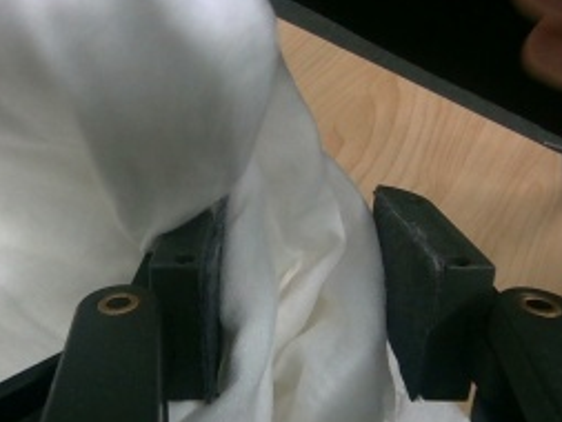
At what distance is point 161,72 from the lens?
110 mm

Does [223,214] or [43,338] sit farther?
[43,338]

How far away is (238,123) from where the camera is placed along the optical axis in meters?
0.105

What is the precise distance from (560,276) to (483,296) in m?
0.243

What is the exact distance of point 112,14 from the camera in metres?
0.111

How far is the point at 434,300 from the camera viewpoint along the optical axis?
0.077m

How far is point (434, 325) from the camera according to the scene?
0.254ft

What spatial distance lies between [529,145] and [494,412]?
32.8 centimetres

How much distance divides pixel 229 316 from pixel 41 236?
16.2 centimetres

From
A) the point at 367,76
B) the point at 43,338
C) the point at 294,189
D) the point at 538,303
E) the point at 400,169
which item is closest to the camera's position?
the point at 538,303

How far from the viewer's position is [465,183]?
1.027ft

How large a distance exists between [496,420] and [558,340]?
1.4cm

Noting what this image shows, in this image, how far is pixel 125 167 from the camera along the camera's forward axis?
13.2 centimetres

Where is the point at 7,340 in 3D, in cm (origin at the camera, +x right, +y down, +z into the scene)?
(-11.4, 5.4, 19.5)

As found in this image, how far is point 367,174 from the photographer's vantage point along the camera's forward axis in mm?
302

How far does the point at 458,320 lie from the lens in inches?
3.04

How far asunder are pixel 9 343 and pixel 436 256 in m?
0.187

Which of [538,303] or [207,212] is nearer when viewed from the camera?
[538,303]

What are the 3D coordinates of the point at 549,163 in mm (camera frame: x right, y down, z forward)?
(186, -33, 343)

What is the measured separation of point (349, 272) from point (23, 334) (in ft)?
0.527

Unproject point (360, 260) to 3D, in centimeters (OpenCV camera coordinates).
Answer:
(1.6, 1.0, 10.1)

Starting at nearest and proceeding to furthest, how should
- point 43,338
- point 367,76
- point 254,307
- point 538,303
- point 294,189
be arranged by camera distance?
point 538,303, point 254,307, point 294,189, point 43,338, point 367,76

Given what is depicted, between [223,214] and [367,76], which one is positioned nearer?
[223,214]
